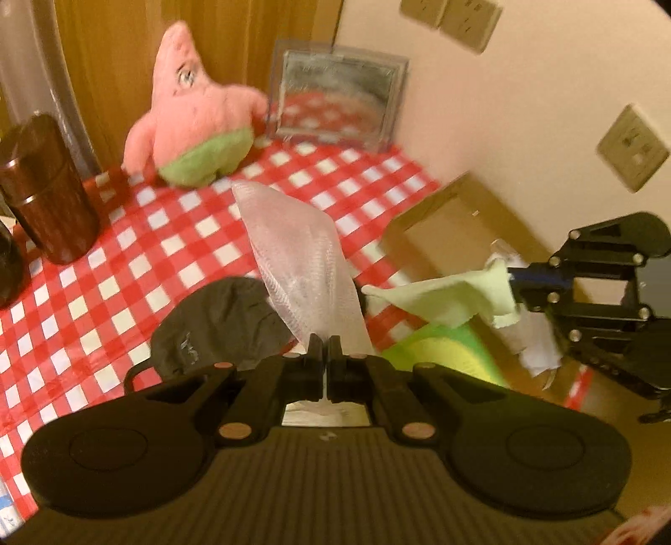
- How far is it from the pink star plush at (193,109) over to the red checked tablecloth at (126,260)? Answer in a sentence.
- The Euclidean distance from the pink star plush at (193,109) to the red checked tablecloth at (126,260) measures 221 millimeters.
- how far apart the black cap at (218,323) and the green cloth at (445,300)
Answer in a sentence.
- A string stretched from the black cap at (218,323) to the green cloth at (445,300) would measure 229 millimeters.
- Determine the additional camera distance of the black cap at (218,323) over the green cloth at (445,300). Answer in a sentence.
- The extra depth of the black cap at (218,323) over the green cloth at (445,300) is 123 millimeters.
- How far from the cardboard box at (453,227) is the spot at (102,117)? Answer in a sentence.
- The distance separating the spot at (102,117) and the cardboard box at (453,227) is roughly 597 millimeters.
